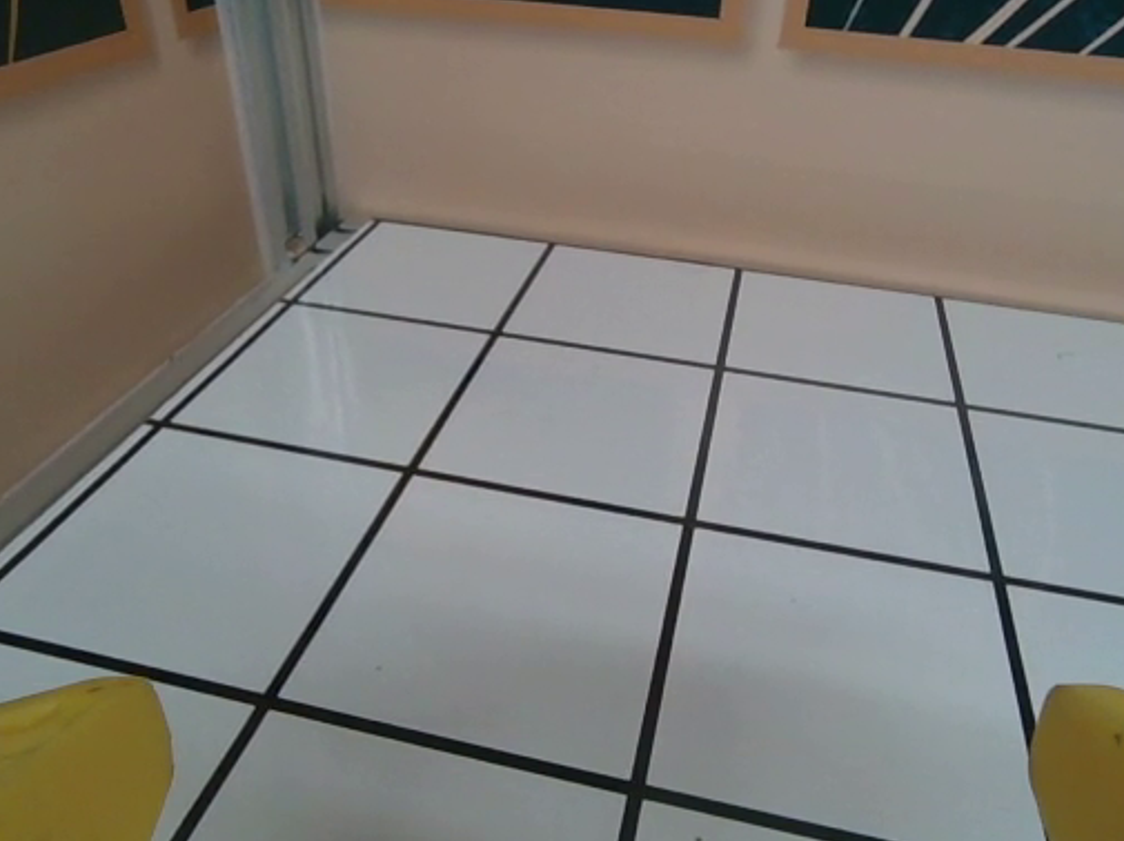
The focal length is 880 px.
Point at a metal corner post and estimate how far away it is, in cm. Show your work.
Pixel: (277, 67)
Edges: (231, 70), (319, 56)
Size in the image = sqrt((319 - 231)^2 + (70 - 56)^2) = 89 px
Physical size: about 4.9 cm
Depth = focal length * physical size / size in the image = 880 * 4.9 / 89 = 48.4 cm
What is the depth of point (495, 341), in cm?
38.9
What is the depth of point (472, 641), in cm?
25.2
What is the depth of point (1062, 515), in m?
0.307
